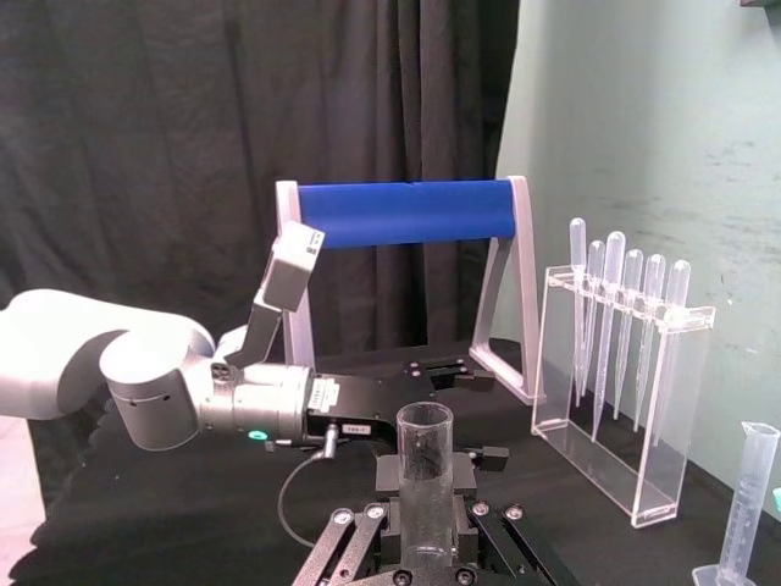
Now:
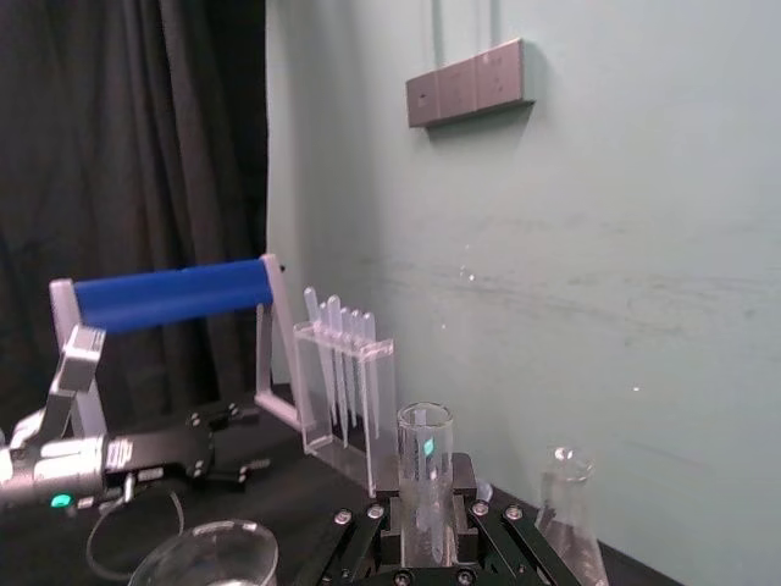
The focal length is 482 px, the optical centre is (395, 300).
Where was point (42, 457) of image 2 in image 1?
[243, 380]
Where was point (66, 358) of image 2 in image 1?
[275, 259]
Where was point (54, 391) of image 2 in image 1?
[259, 300]
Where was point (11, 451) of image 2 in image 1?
[213, 365]
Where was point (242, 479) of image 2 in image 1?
[471, 465]
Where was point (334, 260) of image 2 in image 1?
[574, 203]
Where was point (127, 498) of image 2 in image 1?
[327, 453]
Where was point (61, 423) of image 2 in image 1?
[265, 343]
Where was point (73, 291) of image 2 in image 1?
[297, 194]
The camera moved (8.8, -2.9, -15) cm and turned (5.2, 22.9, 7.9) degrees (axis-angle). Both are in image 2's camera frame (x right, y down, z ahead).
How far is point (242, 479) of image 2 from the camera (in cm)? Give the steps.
Same point in image 1: (471, 465)
Lens distortion: small
With the camera's turn undone = (471, 465) rotated by (-5.2, -22.9, -7.9) degrees = (302, 519)
Disparity in x = 302 - 242 = 60 px
Pixels from centre = 302 - 395 = -93 px
Depth = (focal length × move right - pixels from centre × move ahead) / disparity = (482 × 8.8 - (-93) × (-15)) / 60 = (4241.6 - 1395) / 60 = 2846.6 / 60 = 47.4 cm
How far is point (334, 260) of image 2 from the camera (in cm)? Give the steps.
Same point in image 1: (574, 203)
Lens distortion: small
With the camera's turn undone = (574, 203) rotated by (-5.2, -22.9, -7.9) degrees = (362, 243)
Disparity in x = 362 - 334 = 28 px
Pixels from centre = 362 - 395 = -33 px
Depth = (focal length × move right - pixels from centre × move ahead) / disparity = (482 × 8.8 - (-33) × (-15)) / 28 = (4241.6 - 495) / 28 = 3746.6 / 28 = 133.8 cm
